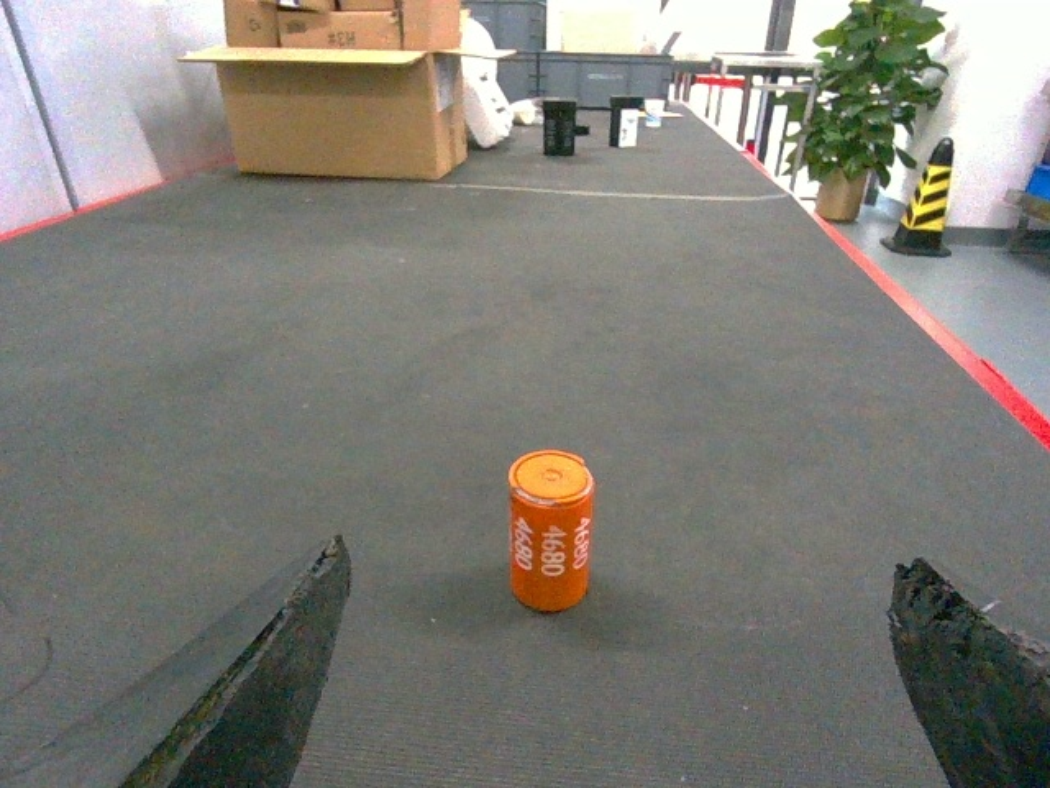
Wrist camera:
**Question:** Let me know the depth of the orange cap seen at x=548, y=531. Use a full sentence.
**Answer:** From the lens, the orange cap seen at x=548, y=531 is about 336 millimeters away.

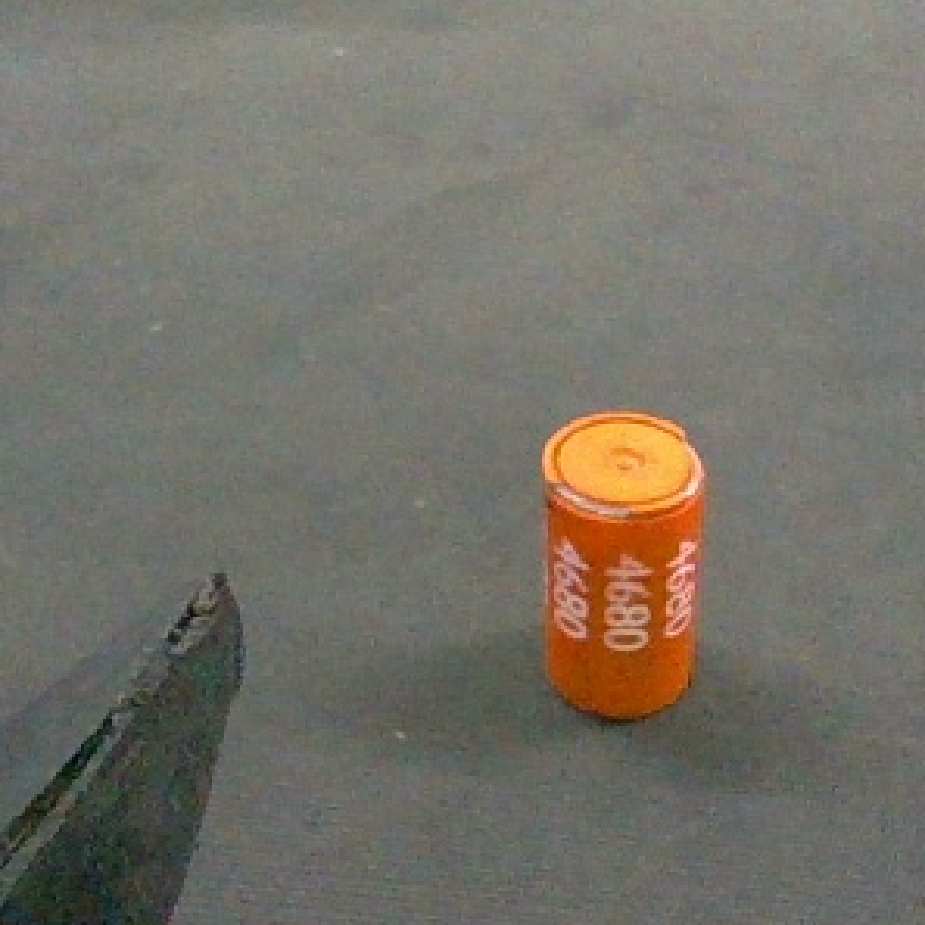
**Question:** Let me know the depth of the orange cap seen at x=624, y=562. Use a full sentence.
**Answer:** From the lens, the orange cap seen at x=624, y=562 is about 336 millimeters away.

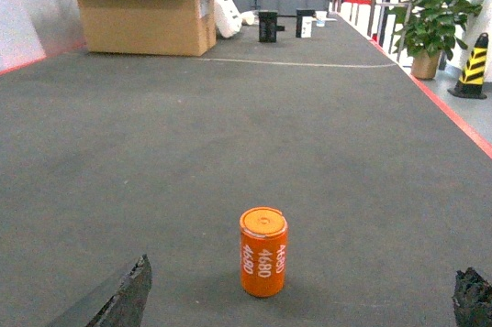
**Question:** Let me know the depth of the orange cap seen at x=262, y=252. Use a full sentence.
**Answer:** From the lens, the orange cap seen at x=262, y=252 is about 337 millimeters away.

